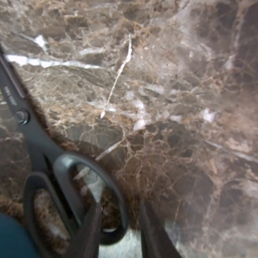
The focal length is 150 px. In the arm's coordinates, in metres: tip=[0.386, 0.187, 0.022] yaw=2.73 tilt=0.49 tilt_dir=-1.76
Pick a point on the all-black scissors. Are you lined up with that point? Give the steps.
All-black scissors: at (21, 116)
Spot straight below the gripper: (118, 209)
Gap right in the image ≈ -0.068 m
Gap up in the image ≈ 0.059 m
Image right, in the arm's axes = (cos(yaw), sin(yaw)) = (cos(2.73), sin(2.73)) = (-0.916, 0.400)
Image up, in the arm's axes = (-sin(yaw), cos(yaw)) = (-0.400, -0.916)
Move = gap right × image right + gap up × image up = -0.068 × (-0.916, 0.400) + 0.059 × (-0.400, -0.916) = (0.039, -0.081) m
Goal = tip + move = (0.386, 0.187) + (0.039, -0.081) = (0.425, 0.106) m
Length of the move = √(0.039² + (-0.081)²) = 0.090 m
Lined up (within 0.02 m)? 0.090 ≥ 0.02, so no
